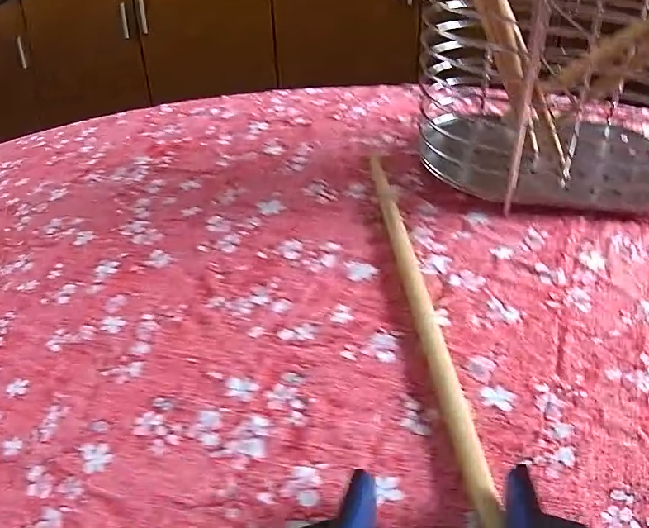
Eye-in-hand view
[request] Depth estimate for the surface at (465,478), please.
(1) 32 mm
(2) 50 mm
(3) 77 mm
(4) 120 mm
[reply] (4)
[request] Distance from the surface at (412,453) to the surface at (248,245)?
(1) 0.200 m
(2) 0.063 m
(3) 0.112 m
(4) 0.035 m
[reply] (3)
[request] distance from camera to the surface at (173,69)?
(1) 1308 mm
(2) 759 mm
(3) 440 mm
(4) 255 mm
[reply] (1)
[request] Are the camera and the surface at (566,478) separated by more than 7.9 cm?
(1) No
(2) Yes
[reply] (2)
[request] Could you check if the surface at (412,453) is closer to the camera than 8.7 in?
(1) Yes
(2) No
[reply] (1)
